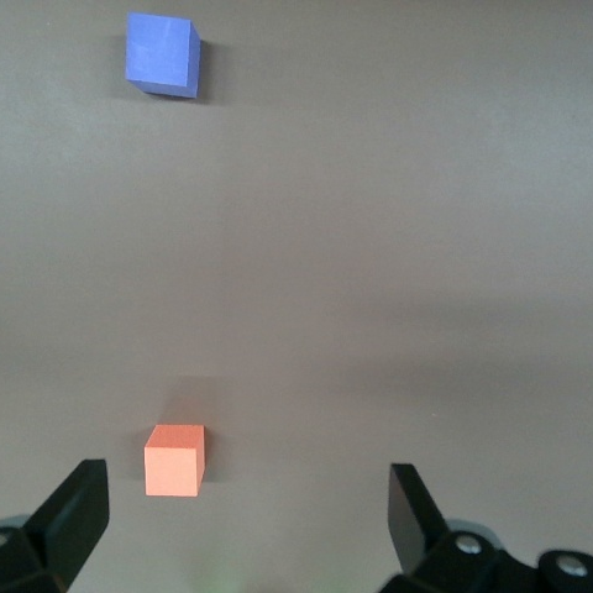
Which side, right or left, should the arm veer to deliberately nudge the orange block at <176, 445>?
left

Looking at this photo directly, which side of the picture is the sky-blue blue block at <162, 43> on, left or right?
left

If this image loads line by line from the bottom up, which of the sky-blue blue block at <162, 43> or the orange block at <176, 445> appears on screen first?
the orange block

